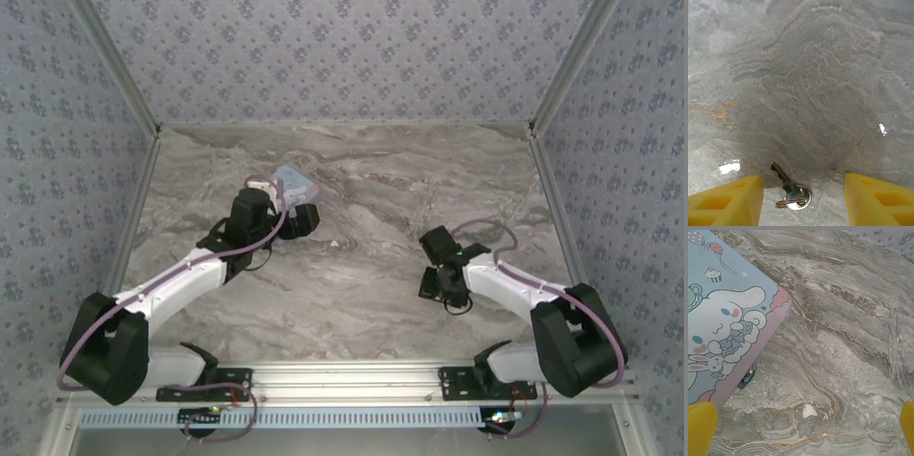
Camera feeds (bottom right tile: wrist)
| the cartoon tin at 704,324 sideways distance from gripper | Left by 0.083 metres |
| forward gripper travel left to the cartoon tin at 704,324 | 0.072 metres |
